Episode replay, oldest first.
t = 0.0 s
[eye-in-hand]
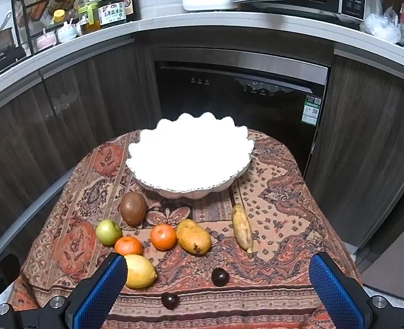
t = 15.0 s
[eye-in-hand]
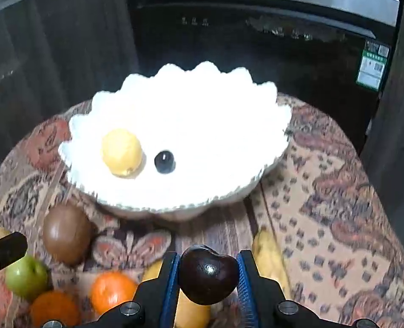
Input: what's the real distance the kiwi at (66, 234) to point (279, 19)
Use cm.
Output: Approx. 46.5 centimeters
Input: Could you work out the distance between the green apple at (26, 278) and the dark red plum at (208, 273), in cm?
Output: Approx. 21.3 centimeters
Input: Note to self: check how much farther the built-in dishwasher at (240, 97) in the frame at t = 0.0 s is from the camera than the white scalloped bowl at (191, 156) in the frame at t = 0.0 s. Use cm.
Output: Approx. 10.5 centimeters
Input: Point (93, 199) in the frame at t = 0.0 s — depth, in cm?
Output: Approx. 48.4 centimeters
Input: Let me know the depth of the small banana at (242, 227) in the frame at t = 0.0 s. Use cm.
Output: Approx. 37.2 centimeters
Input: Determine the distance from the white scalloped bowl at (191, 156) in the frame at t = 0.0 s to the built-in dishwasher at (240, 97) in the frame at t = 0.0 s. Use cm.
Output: Approx. 25.8 centimeters
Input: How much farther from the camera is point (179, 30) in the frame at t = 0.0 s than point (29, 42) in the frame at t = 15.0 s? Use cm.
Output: 20.2 centimeters
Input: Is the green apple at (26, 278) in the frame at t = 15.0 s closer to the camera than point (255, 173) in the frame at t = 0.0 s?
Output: Yes
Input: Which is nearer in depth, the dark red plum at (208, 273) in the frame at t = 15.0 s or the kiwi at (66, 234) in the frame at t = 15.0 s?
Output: The dark red plum
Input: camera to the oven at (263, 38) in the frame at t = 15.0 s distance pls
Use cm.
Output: Approx. 45.3 centimeters
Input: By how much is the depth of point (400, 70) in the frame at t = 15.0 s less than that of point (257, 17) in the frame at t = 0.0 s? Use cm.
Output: 13.4 centimeters
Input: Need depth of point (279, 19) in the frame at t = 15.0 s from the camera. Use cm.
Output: Approx. 41.0 centimeters
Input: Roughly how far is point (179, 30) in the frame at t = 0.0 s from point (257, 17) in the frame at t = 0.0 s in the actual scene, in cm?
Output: Approx. 27.9 centimeters
